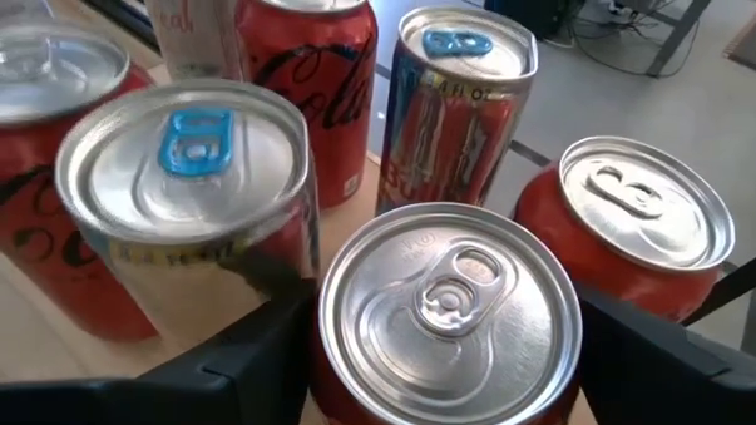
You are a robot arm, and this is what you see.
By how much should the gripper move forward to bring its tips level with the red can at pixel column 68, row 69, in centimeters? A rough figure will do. 3 centimeters
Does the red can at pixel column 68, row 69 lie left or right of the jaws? Left
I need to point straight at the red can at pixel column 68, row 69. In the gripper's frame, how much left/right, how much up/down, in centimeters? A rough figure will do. 11 centimeters left, 6 centimeters up
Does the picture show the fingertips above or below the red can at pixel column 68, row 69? Below
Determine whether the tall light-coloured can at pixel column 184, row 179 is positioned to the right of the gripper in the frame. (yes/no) No
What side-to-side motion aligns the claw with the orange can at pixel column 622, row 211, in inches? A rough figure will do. 2 inches right
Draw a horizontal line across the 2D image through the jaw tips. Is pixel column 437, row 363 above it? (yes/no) No
